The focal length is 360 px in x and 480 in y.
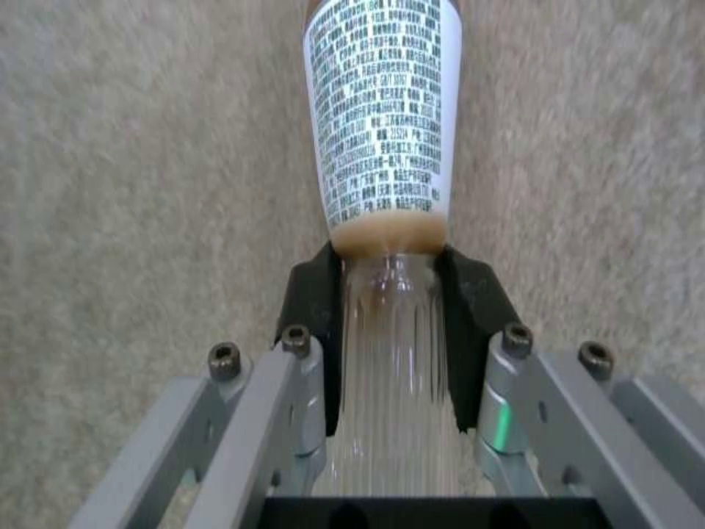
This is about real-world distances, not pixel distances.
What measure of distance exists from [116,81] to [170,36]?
0.03m

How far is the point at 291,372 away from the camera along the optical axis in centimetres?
7.5

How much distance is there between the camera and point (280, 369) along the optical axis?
75mm

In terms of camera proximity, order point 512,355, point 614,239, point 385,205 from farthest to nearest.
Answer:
point 614,239
point 385,205
point 512,355

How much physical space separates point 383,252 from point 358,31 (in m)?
0.05

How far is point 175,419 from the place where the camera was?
0.217ft

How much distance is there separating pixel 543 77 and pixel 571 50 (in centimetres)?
1.4

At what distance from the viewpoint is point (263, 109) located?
153 mm

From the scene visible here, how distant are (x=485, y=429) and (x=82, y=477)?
0.17 metres

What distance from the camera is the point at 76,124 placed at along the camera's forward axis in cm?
15.9

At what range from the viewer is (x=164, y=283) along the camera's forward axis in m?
0.15

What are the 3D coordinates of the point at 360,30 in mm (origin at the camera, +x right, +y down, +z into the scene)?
(2, -52, 105)

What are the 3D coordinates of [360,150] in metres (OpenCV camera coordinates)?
(0.002, -0.026, 0.109)

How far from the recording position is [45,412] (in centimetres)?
15.8

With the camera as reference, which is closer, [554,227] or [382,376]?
[382,376]

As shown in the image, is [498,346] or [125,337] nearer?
[498,346]

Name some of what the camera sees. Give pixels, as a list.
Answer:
- clear ribbed plastic bottle (385, 221)

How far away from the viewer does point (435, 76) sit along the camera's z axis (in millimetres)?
110
